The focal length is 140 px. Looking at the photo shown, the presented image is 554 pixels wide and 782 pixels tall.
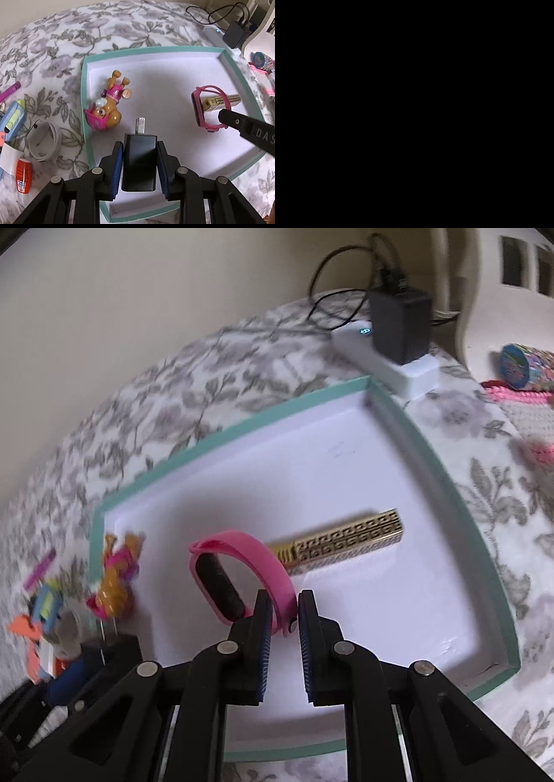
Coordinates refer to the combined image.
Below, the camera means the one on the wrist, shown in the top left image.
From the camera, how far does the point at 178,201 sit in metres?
0.14

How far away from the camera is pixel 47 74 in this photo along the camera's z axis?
0.706 feet

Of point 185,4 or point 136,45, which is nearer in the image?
point 136,45

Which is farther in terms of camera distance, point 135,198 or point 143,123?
point 135,198

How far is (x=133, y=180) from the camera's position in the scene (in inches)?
3.97

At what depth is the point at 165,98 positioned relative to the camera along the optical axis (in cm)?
20.6

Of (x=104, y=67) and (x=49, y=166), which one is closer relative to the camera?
(x=49, y=166)

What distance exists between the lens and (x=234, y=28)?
20.6 cm

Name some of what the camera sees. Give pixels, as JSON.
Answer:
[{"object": "little red tube", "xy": [23, 172]}]

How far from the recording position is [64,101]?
0.643 feet

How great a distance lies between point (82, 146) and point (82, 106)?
5.5 centimetres

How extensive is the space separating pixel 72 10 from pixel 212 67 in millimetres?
451

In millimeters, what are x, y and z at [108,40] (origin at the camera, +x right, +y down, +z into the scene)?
(-62, -151, 254)

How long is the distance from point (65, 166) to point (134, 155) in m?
0.12

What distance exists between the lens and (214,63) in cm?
24.9

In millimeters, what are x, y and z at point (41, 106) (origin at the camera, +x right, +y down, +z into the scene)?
(-163, -9, 189)

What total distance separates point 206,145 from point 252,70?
0.941 feet

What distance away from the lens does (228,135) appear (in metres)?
0.19
